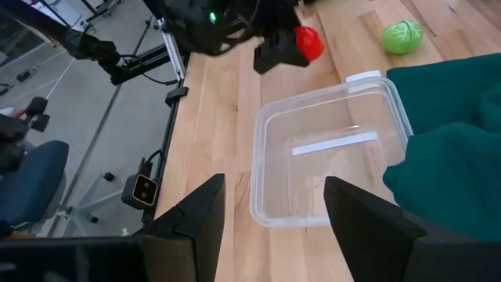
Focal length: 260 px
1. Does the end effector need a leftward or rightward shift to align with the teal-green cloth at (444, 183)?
right
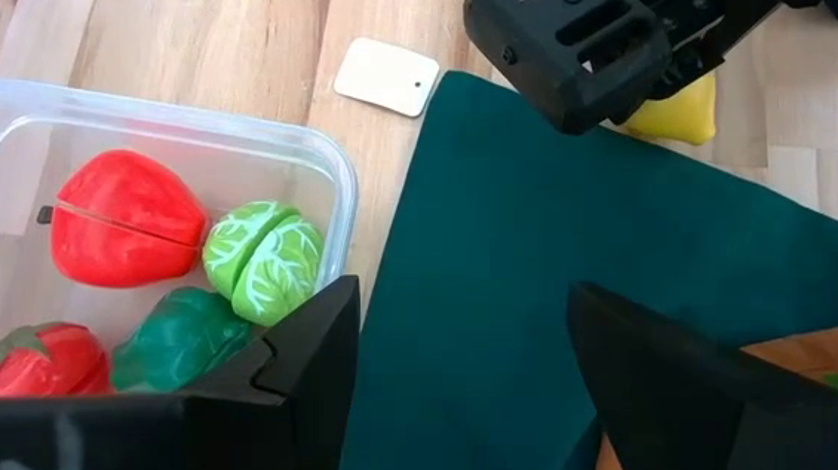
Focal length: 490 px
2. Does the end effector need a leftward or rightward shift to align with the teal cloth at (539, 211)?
right
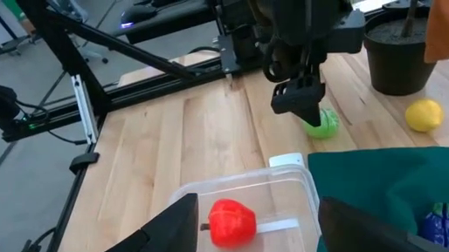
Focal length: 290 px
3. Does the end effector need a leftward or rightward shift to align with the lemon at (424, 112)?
right
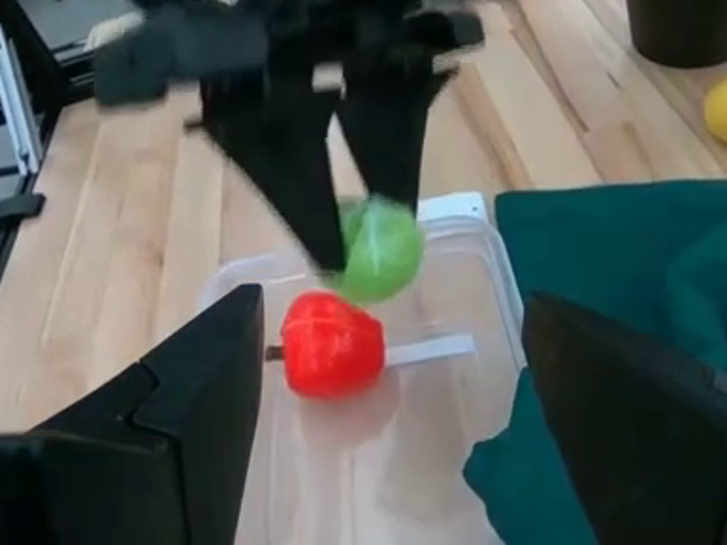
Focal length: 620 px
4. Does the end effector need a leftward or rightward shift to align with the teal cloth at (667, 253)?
right
